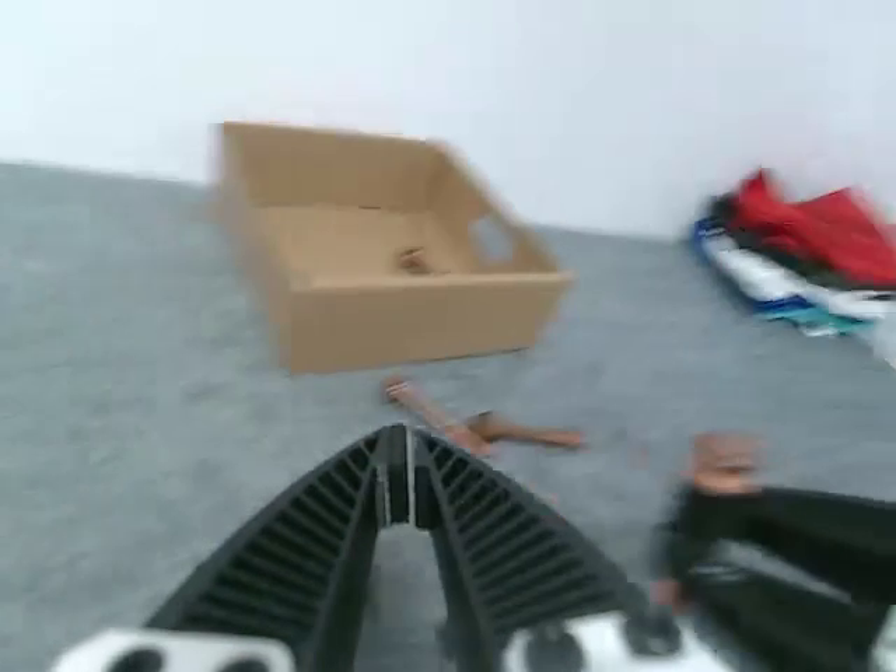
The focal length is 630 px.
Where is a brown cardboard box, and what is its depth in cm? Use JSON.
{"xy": [322, 206], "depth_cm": 51.3}
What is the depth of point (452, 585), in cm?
9.7
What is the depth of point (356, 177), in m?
0.509
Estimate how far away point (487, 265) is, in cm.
50.0
